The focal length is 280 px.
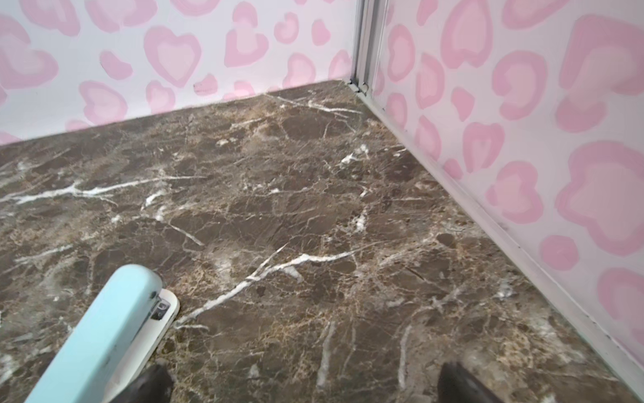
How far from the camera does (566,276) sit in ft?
0.948

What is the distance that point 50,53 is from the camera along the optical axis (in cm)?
33.8

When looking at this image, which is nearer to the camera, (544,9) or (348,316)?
(348,316)

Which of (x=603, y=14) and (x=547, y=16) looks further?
(x=547, y=16)

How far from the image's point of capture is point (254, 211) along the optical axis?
0.908 ft

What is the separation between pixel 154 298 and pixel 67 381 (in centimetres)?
5.6

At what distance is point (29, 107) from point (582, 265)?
66.6 cm

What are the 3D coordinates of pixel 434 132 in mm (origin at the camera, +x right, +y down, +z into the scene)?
(156, -89, 414)

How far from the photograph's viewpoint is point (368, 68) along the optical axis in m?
0.495

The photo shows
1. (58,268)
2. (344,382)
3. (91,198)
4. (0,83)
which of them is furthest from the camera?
(0,83)

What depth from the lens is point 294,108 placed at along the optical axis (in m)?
0.411

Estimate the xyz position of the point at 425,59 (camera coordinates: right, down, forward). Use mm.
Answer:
(138, -178, 402)

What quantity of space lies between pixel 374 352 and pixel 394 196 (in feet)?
0.494

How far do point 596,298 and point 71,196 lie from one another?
0.525 m

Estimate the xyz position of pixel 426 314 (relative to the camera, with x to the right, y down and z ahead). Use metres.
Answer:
(0.079, 0.082, 0.216)

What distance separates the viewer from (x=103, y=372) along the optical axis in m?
0.145

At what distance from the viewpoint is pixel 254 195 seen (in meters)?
0.292

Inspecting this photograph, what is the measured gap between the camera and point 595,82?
246mm

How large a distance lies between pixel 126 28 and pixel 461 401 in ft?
1.568

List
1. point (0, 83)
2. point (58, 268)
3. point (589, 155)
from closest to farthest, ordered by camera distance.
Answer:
point (58, 268), point (589, 155), point (0, 83)

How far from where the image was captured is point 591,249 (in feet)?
0.878

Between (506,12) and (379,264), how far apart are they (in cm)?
26.2
